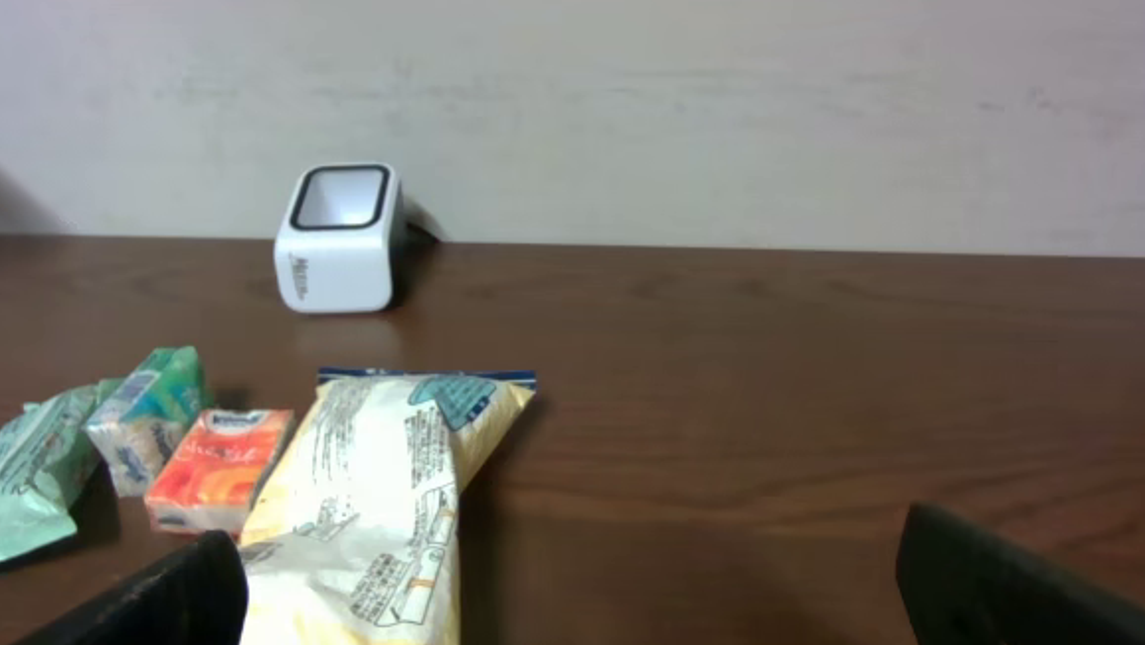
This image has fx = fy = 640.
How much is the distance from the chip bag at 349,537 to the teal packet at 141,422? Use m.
0.145 metres

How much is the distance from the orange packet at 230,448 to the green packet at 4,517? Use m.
0.096 metres

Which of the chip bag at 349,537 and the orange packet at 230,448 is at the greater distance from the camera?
the orange packet

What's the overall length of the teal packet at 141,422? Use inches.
3.0 inches

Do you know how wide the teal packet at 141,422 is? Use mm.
41 millimetres

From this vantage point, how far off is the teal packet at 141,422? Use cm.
32.3 centimetres

